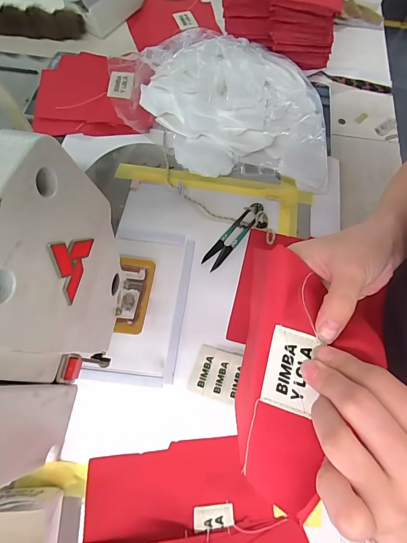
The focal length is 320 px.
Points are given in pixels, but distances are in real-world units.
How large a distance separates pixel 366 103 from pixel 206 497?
594 millimetres

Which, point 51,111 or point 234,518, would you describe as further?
point 51,111

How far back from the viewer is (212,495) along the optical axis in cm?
32.0

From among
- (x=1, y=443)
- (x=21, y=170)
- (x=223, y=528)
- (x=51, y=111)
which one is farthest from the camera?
(x=51, y=111)

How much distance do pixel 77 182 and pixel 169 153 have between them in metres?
0.285

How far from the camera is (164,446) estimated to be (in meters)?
0.334

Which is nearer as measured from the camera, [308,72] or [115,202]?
[115,202]

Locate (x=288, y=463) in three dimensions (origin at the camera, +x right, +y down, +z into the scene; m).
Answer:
(0.052, 0.112, 0.203)

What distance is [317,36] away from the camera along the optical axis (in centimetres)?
46.4

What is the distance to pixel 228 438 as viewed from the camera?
0.332m

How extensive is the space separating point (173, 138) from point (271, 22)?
248 millimetres

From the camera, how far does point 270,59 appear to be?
1.430 feet

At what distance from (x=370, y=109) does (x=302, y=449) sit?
531mm

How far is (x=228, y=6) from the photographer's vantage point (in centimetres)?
44.7

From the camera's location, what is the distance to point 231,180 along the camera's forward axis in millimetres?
427

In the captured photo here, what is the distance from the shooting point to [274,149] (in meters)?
0.428

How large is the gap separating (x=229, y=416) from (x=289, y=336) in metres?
0.167

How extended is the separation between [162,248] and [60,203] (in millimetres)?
236

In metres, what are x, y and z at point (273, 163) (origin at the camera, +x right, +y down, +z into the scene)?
(0.099, -0.152, 0.428)

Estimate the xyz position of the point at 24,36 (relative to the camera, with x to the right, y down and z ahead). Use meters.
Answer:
(-0.306, -0.407, 0.543)

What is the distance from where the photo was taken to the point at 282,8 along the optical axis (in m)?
0.431

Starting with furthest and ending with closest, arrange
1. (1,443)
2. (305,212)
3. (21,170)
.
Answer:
(305,212)
(1,443)
(21,170)

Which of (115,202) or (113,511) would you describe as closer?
(113,511)
